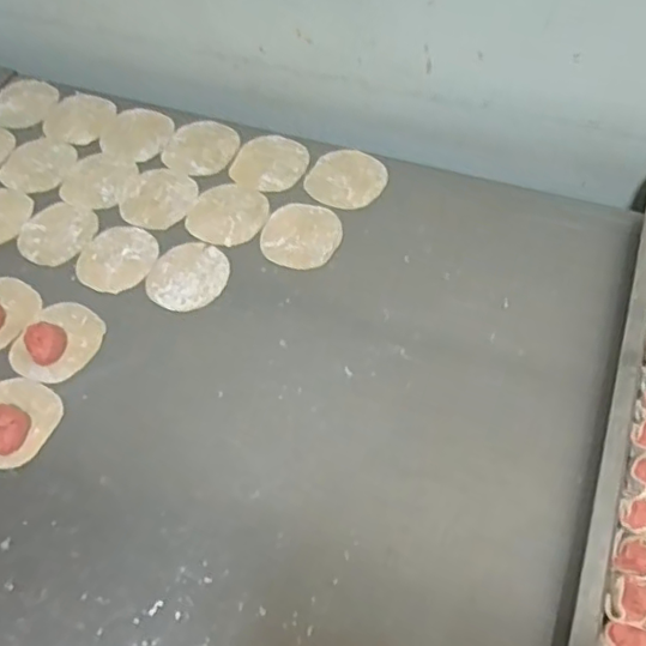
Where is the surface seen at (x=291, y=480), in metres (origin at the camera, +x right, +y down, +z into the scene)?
(-0.024, 0.121, 0.529)

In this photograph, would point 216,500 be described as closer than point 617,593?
No

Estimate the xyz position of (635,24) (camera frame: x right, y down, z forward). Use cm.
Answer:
(26.0, -24.8, 57.6)

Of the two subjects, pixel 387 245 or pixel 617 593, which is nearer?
pixel 617 593

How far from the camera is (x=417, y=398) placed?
56.0 cm

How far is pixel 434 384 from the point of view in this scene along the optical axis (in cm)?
56.7

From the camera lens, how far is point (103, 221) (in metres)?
0.688

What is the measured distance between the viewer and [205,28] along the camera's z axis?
729 mm

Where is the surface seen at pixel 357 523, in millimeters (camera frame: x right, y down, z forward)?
(26, 148, 508)

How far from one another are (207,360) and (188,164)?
0.785ft

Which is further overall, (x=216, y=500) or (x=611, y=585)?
(x=216, y=500)

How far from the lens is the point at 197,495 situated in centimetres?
52.7

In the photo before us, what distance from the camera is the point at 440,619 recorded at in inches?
18.34

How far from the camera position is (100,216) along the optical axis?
691 millimetres

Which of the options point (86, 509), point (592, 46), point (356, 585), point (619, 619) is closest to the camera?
point (619, 619)

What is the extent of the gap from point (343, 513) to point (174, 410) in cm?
16.6

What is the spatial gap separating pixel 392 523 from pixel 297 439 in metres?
0.098

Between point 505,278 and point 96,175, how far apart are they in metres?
0.428

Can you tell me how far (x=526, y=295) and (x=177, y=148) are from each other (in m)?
0.394

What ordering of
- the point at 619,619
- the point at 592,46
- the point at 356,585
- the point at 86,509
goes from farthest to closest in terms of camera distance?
the point at 592,46 → the point at 86,509 → the point at 356,585 → the point at 619,619

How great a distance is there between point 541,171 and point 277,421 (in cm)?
37.4

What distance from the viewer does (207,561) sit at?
0.501 m

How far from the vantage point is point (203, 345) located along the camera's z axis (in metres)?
0.603
